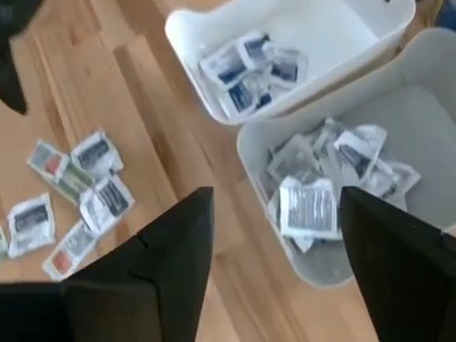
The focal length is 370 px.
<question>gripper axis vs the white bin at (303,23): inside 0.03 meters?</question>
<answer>no</answer>
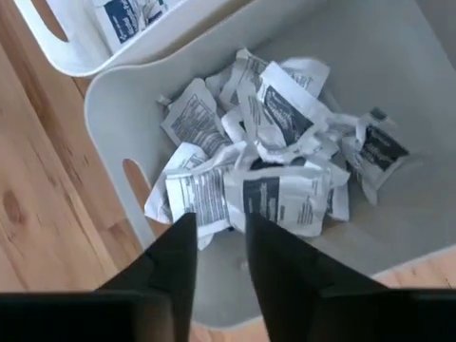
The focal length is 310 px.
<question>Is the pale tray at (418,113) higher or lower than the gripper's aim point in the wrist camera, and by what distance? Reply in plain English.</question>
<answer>In the wrist camera image, the vertical offset of the pale tray at (418,113) from the gripper's pointing line is 0.024 meters up.</answer>
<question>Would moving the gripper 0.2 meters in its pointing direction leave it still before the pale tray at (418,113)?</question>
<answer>no</answer>
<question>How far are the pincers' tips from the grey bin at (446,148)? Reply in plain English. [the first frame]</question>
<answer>The straight-line distance between the gripper tips and the grey bin at (446,148) is 0.278 meters.</answer>
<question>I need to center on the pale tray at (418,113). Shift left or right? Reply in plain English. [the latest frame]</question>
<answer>To center on the pale tray at (418,113), the arm must translate right.</answer>
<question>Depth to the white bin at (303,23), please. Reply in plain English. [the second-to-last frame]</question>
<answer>The range from the camera to the white bin at (303,23) is 0.406 meters.</answer>
